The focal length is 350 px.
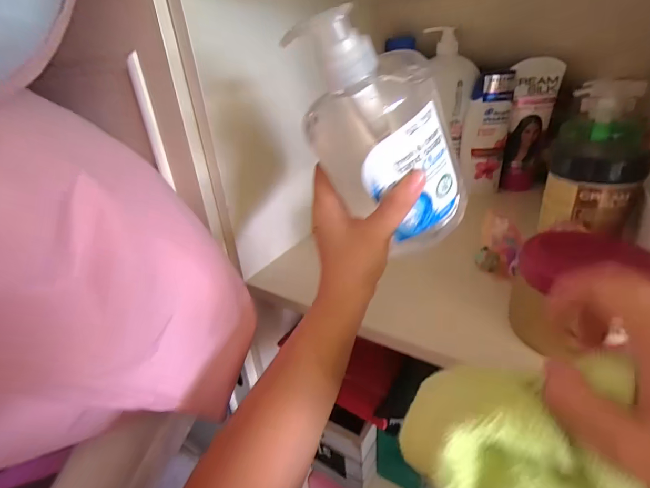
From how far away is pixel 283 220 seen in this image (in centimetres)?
47.8

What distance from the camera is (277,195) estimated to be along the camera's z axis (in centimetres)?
46.3

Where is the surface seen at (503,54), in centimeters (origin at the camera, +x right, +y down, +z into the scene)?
(36.0, -38.3, 71.0)

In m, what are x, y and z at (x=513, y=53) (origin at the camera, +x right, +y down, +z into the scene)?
(0.378, -0.382, 0.706)

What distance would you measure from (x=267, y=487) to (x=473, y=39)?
81.1 cm

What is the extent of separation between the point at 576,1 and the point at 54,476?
98.1cm

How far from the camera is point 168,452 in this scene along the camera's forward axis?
38.4 centimetres

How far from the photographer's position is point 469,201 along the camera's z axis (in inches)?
26.07

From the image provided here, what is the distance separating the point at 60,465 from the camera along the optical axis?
322mm

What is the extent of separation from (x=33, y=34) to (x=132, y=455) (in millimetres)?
373

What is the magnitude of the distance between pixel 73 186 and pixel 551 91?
69.8 cm

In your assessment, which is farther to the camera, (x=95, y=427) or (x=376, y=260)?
(x=95, y=427)

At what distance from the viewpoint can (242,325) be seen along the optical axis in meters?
0.333

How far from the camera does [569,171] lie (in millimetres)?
398

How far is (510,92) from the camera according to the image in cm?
58.0

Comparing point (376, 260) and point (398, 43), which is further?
point (398, 43)

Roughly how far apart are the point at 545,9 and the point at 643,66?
7.78 inches

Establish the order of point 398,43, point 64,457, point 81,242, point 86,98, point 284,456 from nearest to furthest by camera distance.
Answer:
point 81,242, point 284,456, point 64,457, point 86,98, point 398,43

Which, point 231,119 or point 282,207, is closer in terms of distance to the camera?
point 231,119

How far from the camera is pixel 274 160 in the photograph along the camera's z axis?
1.460 feet

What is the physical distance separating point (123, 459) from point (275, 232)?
11.56 inches

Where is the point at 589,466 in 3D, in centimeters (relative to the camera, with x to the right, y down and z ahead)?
(11.4, 9.6, 15.1)

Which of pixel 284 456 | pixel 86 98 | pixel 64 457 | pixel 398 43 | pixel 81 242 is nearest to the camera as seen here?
pixel 81 242
